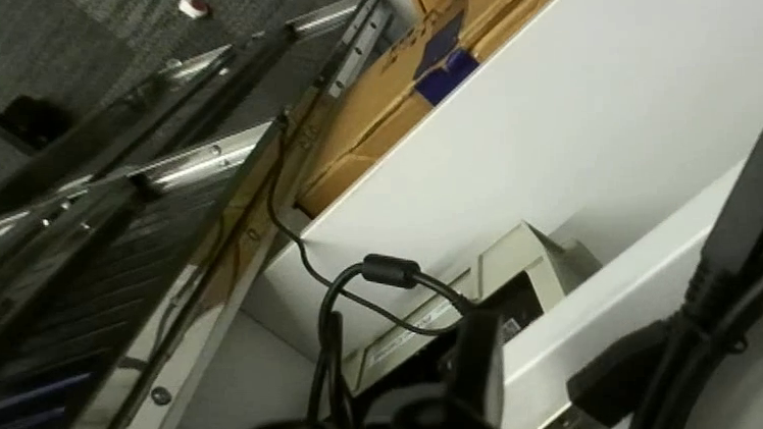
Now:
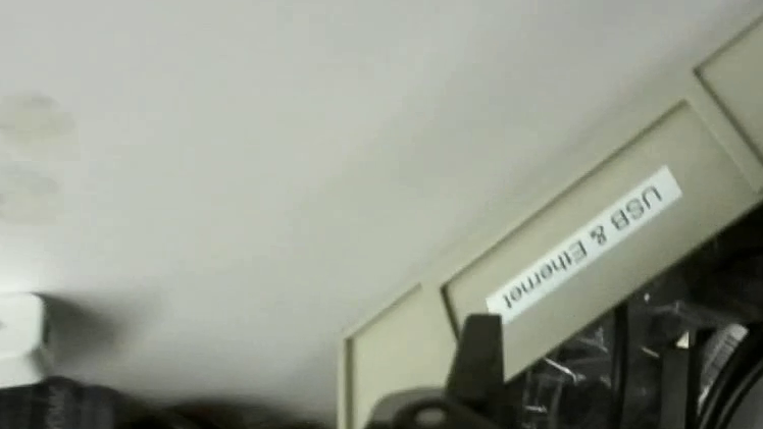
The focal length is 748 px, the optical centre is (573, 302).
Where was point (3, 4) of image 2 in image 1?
[559, 346]
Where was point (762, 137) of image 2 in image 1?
out of view
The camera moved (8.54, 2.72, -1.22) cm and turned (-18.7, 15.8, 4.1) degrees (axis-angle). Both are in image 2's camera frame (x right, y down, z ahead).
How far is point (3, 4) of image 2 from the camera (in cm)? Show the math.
Same point in image 1: (559, 346)
Lens distortion: small
Corrected for the turn = (559, 346) rotated by (18.7, -15.8, -4.1) degrees = (334, 101)
Parallax in x = 334 − 3 = 331 px
Pixels from centre = 334 − 573 = -239 px
Depth = (focal length × move right − pixels from centre × move ahead) / parallax = (748 × 8.54 − (-239) × (-1.22)) / 331 = (6387.92 − 291.58) / 331 = 6096.34 / 331 = 18.4 cm
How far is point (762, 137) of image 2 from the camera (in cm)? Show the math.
Same point in image 1: out of view, so can't triangulate
Depth by eye ≈ 20.7 cm
